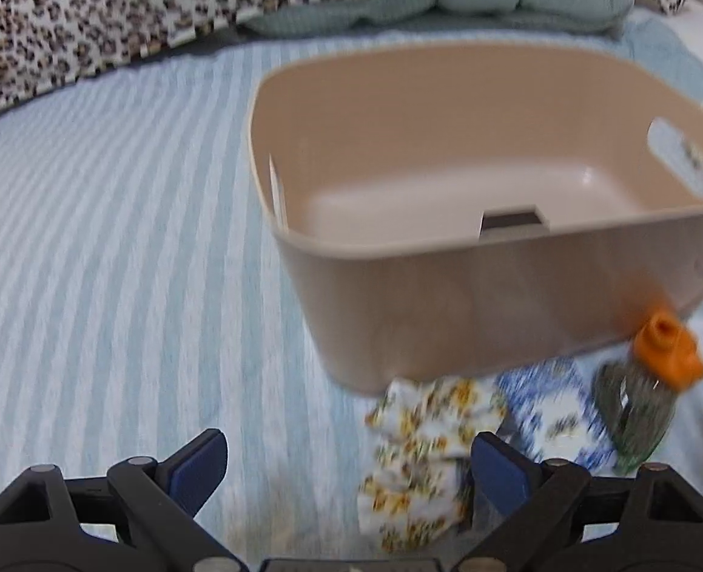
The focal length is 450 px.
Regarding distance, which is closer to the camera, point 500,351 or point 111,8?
point 500,351

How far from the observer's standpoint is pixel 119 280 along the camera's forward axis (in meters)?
0.290

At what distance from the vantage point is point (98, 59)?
534 mm

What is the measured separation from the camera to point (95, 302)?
277mm

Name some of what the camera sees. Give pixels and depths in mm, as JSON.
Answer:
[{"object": "pale blue striped cover", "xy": [46, 266], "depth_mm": 301}, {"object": "orange cap", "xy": [668, 351], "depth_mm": 207}]

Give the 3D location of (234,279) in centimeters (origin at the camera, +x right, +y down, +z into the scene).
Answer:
(-7.6, -0.5, 28.8)

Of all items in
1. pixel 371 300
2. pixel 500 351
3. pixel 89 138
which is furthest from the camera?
pixel 89 138

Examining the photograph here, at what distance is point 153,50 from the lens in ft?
1.789

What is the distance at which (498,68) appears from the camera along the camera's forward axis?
0.302m

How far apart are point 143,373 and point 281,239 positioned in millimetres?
143

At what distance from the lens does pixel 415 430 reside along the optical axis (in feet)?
0.616

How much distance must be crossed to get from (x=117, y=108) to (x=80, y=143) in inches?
3.21

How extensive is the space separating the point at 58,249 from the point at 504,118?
0.374m

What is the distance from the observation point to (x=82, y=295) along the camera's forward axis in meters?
0.282

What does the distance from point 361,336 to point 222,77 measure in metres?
0.453

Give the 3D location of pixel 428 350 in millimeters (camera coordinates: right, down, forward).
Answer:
(34, 28, 199)

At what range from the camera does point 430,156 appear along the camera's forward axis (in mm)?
346

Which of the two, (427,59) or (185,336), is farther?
(427,59)
